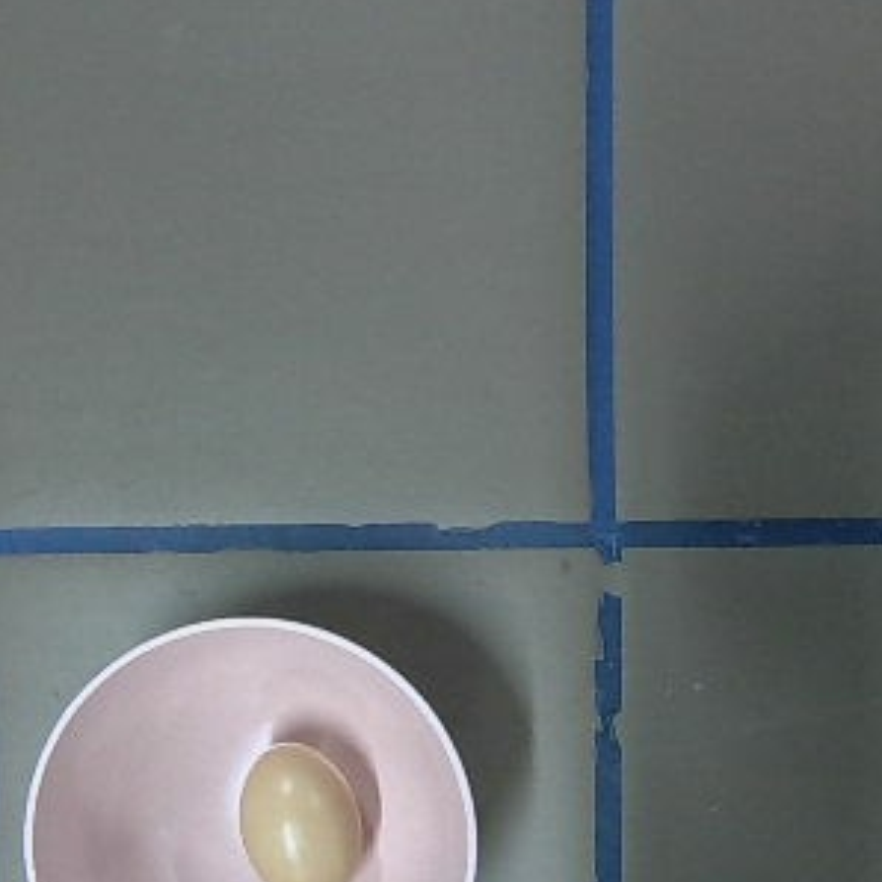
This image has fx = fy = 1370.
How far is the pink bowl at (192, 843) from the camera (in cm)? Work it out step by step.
True size ≈ 15.1 cm
Edges: (25, 843), (475, 843)
Size in pixels = 475 - 25 = 450 px
Depth = focal length · true size / size in pixels = 1370 · 15.1 / 450 = 46.0 cm
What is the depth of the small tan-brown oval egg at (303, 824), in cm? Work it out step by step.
True size ≈ 4.3 cm
Edges: (241, 824), (359, 824)
Size in pixels = 359 - 241 = 118 px
Depth = focal length · true size / size in pixels = 1370 · 4.3 / 118 = 49.9 cm
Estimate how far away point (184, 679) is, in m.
0.50
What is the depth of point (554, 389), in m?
0.51
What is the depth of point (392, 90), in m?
0.50
